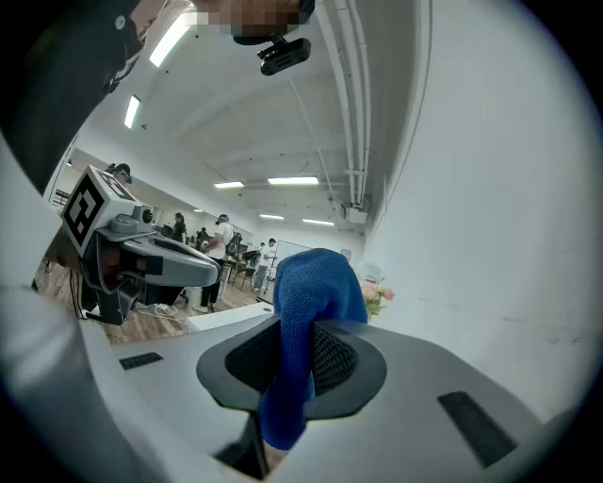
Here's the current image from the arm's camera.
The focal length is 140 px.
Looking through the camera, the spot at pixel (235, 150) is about 3.26 meters away.
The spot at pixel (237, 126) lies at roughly 2.53 meters from the camera.
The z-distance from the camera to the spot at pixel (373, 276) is 1.57 meters.
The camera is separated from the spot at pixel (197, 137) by 2.86 meters.
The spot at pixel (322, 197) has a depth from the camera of 4.22 meters.
